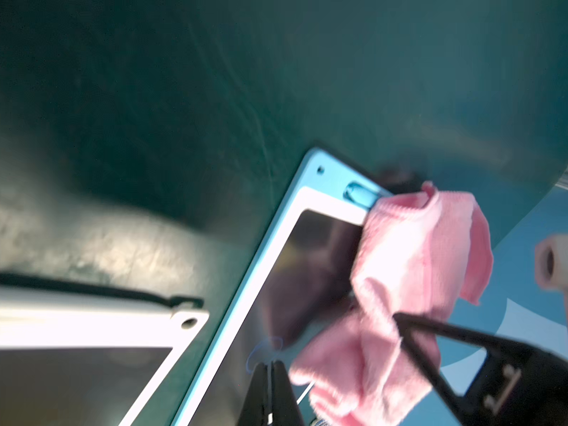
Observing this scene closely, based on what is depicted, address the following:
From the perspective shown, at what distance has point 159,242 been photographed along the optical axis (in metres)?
0.090

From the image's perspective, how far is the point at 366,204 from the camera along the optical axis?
0.153 meters

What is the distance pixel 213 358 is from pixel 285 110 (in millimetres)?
138

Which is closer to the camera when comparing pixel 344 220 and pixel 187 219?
pixel 187 219

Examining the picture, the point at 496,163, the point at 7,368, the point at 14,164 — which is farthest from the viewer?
the point at 496,163

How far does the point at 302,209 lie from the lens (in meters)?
0.121

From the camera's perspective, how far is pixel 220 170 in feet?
0.295

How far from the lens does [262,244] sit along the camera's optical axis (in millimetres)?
121

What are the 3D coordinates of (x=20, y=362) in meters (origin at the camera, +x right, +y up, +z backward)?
(-0.096, -0.051, -0.079)

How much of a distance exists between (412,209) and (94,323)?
0.172 metres

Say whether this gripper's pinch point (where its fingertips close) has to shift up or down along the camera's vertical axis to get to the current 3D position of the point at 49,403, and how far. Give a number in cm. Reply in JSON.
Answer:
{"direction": "down", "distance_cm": 2.3}

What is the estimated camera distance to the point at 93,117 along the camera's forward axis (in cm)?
6.1

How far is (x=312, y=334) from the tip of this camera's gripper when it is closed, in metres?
0.137

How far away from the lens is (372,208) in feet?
0.513

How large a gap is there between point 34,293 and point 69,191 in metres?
0.038

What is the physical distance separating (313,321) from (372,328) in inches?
1.94

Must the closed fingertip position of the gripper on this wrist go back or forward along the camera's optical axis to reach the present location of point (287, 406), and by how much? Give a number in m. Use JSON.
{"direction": "back", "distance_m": 0.027}

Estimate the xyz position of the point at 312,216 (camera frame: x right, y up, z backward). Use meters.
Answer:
(0.015, -0.002, -0.129)

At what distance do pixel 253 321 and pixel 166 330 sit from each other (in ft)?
0.177

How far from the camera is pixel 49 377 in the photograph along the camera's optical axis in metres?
0.088

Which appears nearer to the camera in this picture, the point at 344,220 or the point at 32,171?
the point at 32,171

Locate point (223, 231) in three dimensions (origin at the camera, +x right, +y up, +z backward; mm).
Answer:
(-27, -8, -104)

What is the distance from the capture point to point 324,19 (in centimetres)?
8.4

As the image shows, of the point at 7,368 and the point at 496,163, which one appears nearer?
the point at 7,368

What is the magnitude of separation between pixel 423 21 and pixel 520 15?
8.9 centimetres

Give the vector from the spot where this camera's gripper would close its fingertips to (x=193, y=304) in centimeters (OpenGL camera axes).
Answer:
(-4.0, 1.0, -2.3)

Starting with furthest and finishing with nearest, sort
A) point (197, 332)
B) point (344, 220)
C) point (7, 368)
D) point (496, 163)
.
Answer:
point (496, 163)
point (344, 220)
point (197, 332)
point (7, 368)
